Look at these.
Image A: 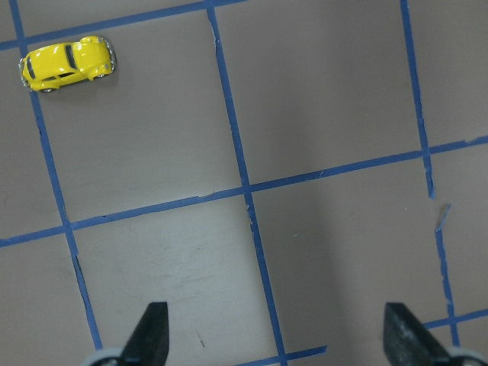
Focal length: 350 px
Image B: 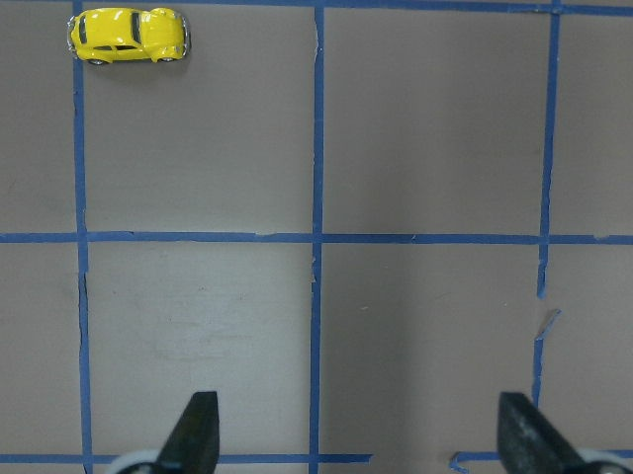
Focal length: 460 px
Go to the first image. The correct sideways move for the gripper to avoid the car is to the right.
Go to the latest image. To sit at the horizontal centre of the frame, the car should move right.
